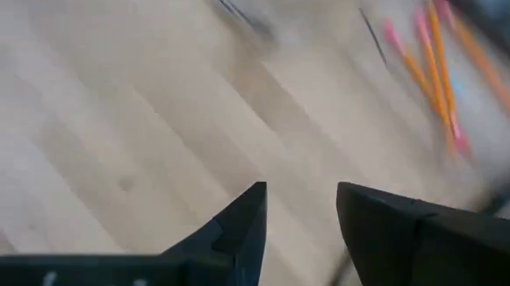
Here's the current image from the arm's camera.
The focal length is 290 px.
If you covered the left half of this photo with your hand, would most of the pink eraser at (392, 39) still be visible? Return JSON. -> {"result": "yes"}
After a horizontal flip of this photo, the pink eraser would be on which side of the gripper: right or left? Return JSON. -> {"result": "left"}
